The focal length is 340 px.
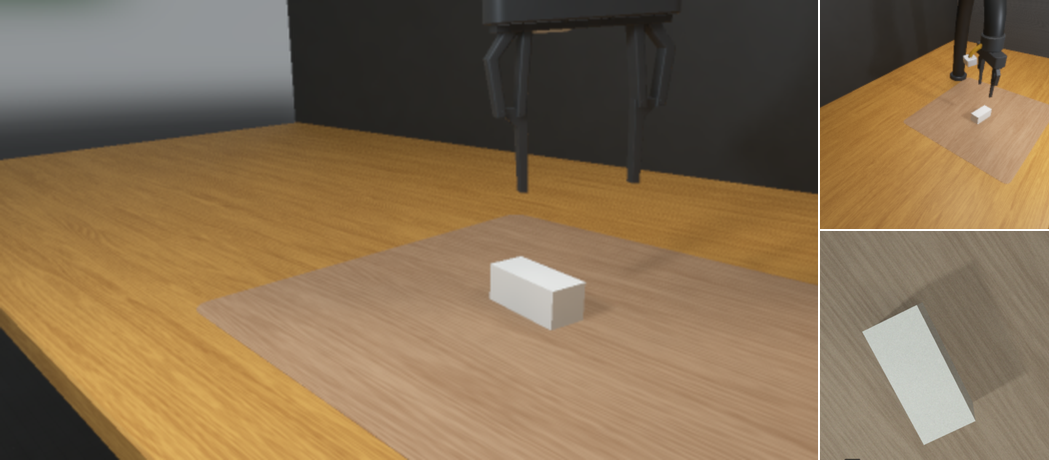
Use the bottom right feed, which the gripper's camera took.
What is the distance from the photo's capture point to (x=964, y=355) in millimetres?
231

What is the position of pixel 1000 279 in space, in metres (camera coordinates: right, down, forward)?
(0.044, -0.044, 0.221)

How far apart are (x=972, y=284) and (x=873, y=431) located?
12.5cm

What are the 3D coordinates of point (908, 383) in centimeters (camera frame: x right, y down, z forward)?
(-1.5, 2.2, 20.2)

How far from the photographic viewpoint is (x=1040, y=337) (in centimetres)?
22.6

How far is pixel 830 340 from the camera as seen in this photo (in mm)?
235

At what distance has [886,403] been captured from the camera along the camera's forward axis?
24.1 centimetres

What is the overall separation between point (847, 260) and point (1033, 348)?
13.8 centimetres

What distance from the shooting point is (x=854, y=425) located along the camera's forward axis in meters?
0.24

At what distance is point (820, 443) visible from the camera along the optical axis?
249mm

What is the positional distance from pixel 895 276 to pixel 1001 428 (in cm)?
13.0

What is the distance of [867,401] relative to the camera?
0.792 ft

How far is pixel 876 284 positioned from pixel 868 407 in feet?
0.28

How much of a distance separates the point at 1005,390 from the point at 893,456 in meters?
0.10

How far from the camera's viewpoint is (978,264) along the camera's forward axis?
0.22 m

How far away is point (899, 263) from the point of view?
223 mm

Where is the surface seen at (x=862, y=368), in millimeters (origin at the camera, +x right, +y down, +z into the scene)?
(-49, 16, 237)
